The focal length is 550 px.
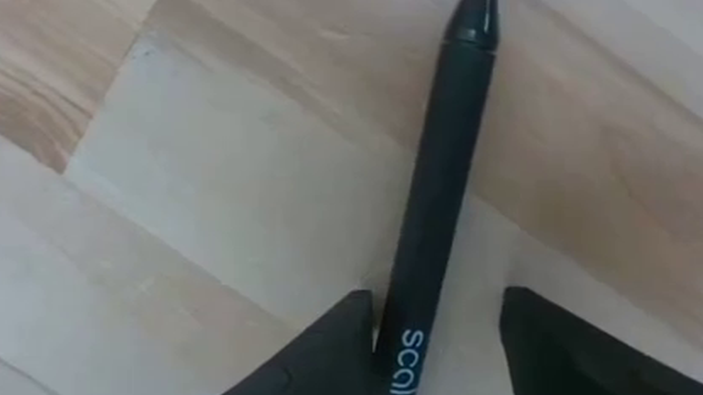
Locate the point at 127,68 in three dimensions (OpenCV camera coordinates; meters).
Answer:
(-0.041, -0.023, 0.103)

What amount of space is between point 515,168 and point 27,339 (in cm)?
10.4

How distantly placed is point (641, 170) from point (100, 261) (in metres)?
0.103

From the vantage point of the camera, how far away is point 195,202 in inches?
4.18

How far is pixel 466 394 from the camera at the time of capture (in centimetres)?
10.6

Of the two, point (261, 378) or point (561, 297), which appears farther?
point (561, 297)

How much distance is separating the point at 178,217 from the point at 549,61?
0.074m

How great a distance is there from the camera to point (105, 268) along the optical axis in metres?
0.111

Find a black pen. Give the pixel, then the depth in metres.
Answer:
(434, 195), 0.093 metres

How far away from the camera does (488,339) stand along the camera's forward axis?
0.103 meters

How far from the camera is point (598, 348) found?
74 mm

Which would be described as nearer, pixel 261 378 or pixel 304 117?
pixel 261 378

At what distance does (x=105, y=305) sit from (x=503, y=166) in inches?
3.25

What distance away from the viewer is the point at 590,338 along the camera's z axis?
0.078 meters

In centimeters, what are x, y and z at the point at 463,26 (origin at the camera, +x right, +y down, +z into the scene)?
(1.8, -2.8, 8.9)

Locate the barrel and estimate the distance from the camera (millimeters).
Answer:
[415,312], 97 millimeters

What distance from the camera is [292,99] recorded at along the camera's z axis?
0.329ft

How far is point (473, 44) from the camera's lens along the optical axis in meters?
0.088

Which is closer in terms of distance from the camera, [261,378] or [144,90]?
[261,378]
